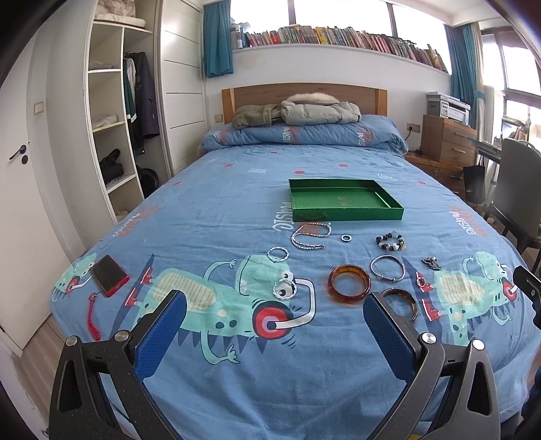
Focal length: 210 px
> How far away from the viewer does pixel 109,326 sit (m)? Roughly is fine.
about 0.27 meters
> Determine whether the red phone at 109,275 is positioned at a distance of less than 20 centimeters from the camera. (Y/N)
N
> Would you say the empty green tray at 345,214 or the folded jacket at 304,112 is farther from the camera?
the folded jacket
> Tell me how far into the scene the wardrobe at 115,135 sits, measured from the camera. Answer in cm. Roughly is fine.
about 98 centimeters
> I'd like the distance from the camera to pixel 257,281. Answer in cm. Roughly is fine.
about 36 centimeters
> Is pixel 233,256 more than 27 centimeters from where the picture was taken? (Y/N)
Y
